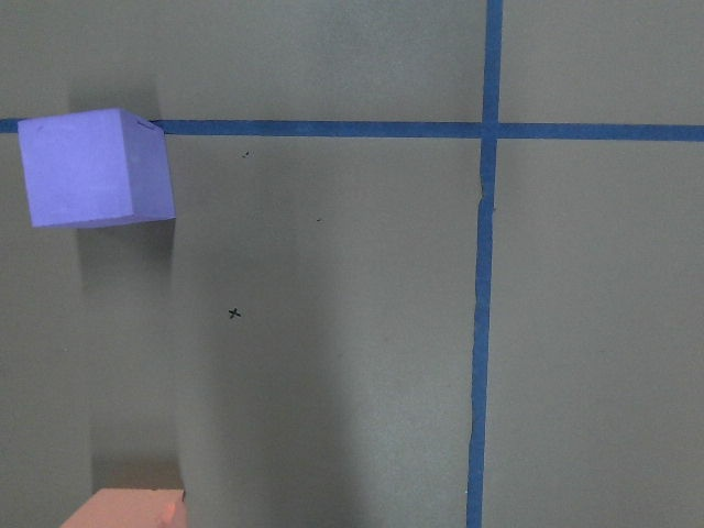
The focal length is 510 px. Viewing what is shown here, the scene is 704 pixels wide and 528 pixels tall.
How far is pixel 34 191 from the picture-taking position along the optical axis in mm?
284

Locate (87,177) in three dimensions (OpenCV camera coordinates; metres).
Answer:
(-0.147, -0.047, 0.281)

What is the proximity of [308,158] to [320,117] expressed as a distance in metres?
0.03

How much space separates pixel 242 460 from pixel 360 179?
20.7cm

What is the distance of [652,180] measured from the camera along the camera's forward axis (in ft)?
1.07

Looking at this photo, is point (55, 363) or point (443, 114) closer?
point (443, 114)

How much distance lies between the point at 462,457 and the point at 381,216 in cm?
17.1

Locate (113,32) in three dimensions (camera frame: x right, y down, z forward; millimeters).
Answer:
(-158, -152, 335)

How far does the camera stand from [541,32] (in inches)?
12.73

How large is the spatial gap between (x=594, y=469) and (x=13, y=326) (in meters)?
0.41

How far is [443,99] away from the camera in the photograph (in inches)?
12.94

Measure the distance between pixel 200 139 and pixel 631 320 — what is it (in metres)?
0.31

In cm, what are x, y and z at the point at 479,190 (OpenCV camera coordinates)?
(8.2, -4.7, 33.1)

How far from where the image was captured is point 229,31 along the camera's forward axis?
0.33m

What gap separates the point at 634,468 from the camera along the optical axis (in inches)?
13.33

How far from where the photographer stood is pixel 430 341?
33.9 cm

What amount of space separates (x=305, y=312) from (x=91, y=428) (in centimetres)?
17.0

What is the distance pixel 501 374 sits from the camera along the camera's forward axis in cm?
33.8

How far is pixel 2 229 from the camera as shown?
13.64 inches

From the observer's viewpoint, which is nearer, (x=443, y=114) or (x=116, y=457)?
(x=443, y=114)

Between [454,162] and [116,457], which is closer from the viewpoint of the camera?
[454,162]
